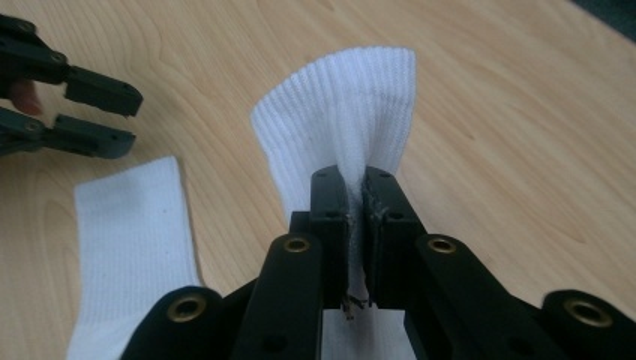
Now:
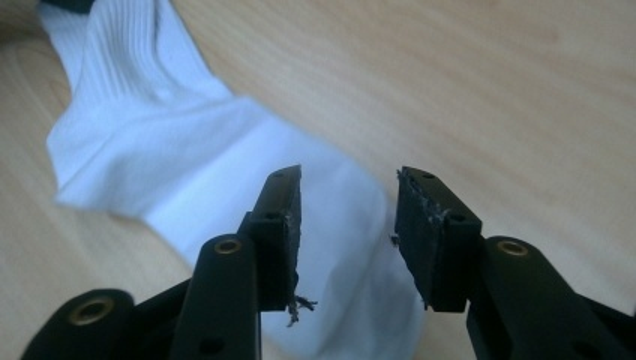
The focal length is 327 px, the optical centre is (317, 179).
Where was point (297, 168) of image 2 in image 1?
on the gripper
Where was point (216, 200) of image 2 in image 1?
out of view
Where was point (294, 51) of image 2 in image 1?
hidden
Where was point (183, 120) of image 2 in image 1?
hidden
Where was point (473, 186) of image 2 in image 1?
out of view
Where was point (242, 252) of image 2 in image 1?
on the gripper
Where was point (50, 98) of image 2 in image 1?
[59, 265]
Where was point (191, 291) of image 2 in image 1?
on the gripper
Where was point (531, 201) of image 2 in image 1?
out of view
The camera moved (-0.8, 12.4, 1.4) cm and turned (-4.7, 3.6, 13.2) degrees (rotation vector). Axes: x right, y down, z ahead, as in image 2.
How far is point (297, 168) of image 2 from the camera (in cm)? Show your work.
Same point in image 1: it moves with the camera, so can't triangulate
Estimated depth ~ 10.9 cm
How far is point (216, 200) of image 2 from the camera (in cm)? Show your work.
Same point in image 1: out of view, so can't triangulate
Estimated depth ~ 16.2 cm
